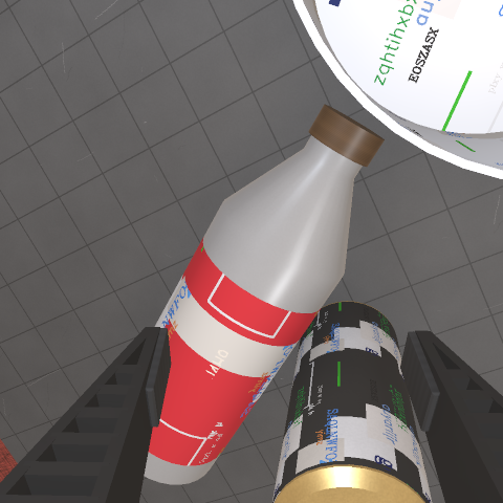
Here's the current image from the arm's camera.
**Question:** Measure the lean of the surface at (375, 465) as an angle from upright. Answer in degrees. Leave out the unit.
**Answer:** 2

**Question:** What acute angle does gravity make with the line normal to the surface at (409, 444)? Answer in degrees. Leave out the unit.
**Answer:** 90

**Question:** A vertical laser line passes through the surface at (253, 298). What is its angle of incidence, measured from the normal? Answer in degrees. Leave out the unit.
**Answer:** 2

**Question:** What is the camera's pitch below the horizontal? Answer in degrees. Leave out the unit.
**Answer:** 69

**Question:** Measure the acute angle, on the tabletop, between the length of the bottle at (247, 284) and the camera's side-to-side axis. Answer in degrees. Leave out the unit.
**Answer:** 61

